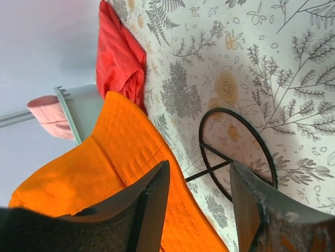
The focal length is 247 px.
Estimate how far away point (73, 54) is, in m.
0.680
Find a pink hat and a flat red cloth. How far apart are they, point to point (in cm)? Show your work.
Pink hat: pixel (51, 113), depth ≈ 54.1 cm
Flat red cloth: pixel (120, 57), depth ≈ 44.4 cm
Difference in the image plane ≈ 20.8 cm
Depth difference = 54.1 - 44.4 = 9.7 cm
Straight-line distance = √(difference in the image plane² + depth difference²) = √(20.8² + 9.7²) = 23.0 cm
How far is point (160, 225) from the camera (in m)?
0.121
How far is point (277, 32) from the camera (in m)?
0.197
